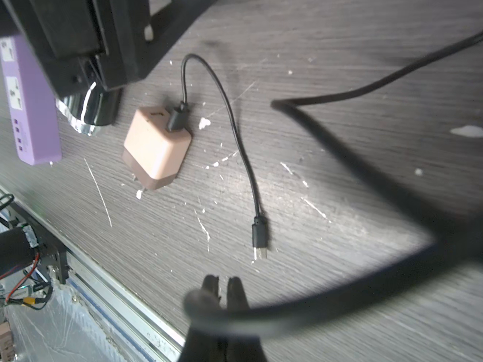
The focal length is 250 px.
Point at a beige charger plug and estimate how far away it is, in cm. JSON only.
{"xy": [159, 138], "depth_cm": 16.6}
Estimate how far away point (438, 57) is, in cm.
9.9
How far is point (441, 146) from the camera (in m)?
0.103
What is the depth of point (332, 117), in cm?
12.6
